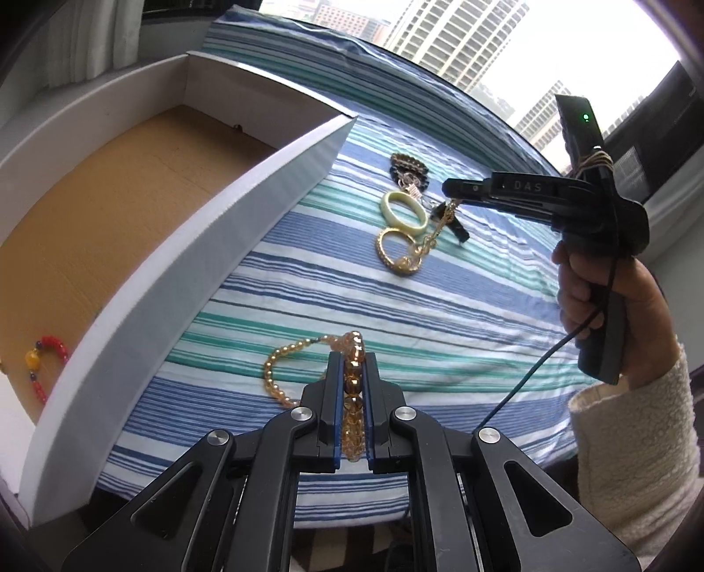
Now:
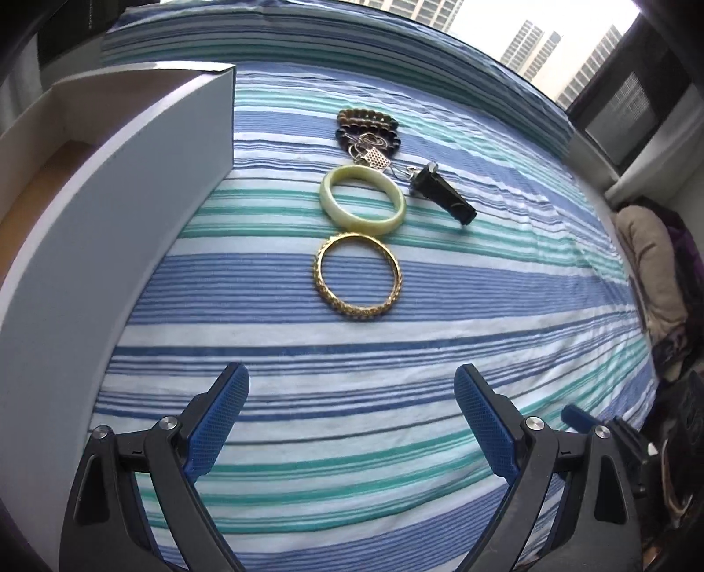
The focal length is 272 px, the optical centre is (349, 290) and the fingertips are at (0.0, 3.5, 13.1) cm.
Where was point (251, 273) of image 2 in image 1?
[342, 234]
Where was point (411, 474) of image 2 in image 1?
[419, 367]
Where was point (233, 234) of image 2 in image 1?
[331, 211]
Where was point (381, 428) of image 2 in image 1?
[405, 333]
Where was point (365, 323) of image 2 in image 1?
[400, 277]
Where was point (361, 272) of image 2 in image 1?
[399, 251]
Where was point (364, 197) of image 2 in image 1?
[404, 212]
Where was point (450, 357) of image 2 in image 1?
[444, 309]
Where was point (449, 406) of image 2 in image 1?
[442, 336]
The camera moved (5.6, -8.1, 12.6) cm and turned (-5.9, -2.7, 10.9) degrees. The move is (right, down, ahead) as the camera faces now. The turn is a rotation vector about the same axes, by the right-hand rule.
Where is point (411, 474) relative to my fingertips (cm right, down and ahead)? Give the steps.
Same point in image 1: (419, 367)
Lens distortion: too large to triangulate
Depth: about 14.0 cm
Right of the camera: about 3.9 cm
Down from the camera: about 11.7 cm
From the fingertips = (right, down, depth) - fingertips = (3.9, 11.7, 14.0) - (0.0, 3.5, 13.1) = (3.9, 8.2, 0.9) cm
If I closed now, would that point be between the fingertips? no
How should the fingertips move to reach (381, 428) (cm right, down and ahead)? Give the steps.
Same point in image 1: (405, 333)
Lens distortion: too large to triangulate
Depth: about 15.1 cm
Right of the camera: about 2.0 cm
Down from the camera: about 8.5 cm
From the fingertips = (right, down, depth) - fingertips = (2.0, 8.5, 15.1) - (0.0, 3.5, 13.1) = (2.0, 5.0, 2.0) cm
If I closed now, would that point be between the fingertips? no
